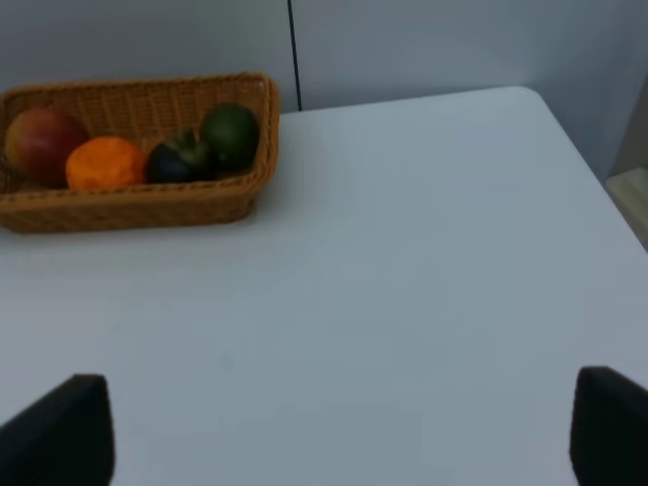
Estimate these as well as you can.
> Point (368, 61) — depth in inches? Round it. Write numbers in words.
twenty-eight inches
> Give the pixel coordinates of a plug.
not in view
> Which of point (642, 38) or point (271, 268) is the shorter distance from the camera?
point (271, 268)
